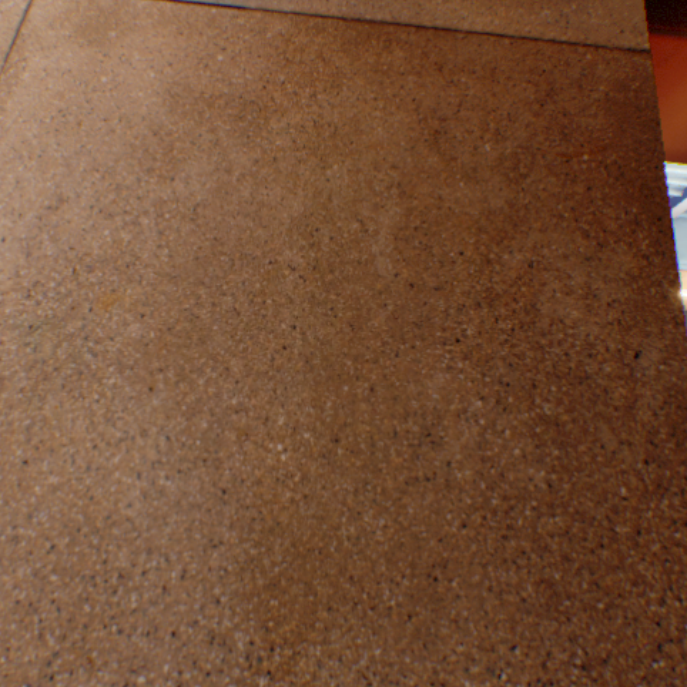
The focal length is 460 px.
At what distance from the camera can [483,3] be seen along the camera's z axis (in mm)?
1160

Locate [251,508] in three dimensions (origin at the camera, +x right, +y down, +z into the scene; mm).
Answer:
(-160, 279, 769)

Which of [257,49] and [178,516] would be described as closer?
[178,516]

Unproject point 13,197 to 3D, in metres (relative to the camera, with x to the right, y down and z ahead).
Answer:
(-0.69, -0.31, 0.88)

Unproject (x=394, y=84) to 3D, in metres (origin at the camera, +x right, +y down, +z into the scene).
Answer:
(0.11, -0.60, 1.06)

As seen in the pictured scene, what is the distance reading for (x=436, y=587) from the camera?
0.77 meters

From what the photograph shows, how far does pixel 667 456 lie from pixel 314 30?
117 cm

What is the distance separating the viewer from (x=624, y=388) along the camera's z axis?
904 millimetres

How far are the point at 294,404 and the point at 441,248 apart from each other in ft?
1.43

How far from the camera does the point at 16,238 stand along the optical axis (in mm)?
857

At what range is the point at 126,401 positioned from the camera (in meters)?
0.79

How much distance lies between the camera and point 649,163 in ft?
3.49

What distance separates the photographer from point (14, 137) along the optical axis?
0.92 meters

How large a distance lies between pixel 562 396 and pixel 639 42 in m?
0.93

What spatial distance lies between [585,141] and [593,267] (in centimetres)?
31

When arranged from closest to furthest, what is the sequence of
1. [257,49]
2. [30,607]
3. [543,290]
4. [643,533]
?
[30,607] < [643,533] < [543,290] < [257,49]

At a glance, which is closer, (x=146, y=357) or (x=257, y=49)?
(x=146, y=357)

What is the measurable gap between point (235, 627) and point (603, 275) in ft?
3.08

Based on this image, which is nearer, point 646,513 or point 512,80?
point 646,513

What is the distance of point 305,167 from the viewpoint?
97cm

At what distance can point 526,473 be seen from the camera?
838 millimetres

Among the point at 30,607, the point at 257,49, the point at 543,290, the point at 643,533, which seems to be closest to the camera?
the point at 30,607

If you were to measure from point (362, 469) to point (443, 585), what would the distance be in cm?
22
